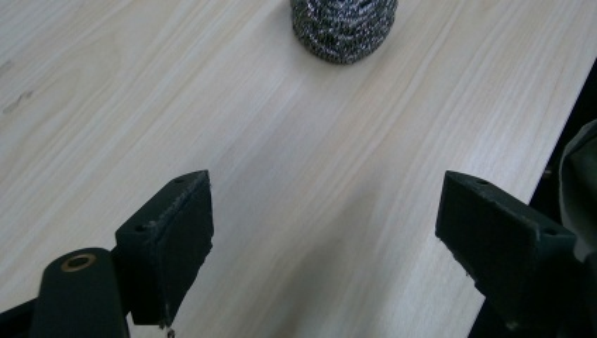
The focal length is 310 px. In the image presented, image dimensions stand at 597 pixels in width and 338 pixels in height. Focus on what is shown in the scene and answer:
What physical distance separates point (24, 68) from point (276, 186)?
0.556 ft

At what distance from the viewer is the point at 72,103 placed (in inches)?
6.86

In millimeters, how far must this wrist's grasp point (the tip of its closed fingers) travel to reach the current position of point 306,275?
54

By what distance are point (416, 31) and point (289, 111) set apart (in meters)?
0.093

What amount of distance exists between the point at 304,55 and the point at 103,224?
0.468ft

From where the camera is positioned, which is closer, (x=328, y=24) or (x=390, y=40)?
(x=328, y=24)

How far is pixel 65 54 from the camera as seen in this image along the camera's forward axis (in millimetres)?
184

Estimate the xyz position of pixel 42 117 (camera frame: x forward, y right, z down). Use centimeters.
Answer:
(17.2, -14.5, -2.9)

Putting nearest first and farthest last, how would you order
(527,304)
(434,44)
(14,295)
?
1. (527,304)
2. (14,295)
3. (434,44)

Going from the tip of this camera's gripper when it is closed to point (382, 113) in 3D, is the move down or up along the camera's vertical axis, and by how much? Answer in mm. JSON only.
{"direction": "up", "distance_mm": 38}

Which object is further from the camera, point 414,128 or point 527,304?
point 414,128

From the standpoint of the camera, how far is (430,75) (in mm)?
175

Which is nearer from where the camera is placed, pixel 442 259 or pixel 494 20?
pixel 442 259

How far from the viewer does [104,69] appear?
0.592 ft

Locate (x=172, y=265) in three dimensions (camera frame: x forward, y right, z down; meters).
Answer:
(0.071, -0.029, 0.022)

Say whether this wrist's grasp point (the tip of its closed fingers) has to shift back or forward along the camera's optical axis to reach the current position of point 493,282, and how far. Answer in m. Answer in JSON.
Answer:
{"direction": "back", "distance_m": 0.039}

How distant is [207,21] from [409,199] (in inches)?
6.27

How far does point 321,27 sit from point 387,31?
0.130 feet

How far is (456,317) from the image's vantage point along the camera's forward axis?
13.9 cm

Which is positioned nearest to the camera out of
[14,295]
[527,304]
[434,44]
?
[527,304]

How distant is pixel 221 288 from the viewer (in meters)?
0.145

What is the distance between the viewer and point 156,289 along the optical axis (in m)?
0.066

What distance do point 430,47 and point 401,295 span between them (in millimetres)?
140

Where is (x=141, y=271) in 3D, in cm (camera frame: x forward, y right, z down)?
(6.5, -3.4, 2.2)

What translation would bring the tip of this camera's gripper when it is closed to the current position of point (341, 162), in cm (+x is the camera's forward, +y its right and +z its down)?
(4.7, 1.3, -1.1)

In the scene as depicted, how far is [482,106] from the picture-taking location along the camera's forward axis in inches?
6.64

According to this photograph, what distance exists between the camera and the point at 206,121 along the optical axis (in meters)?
0.169
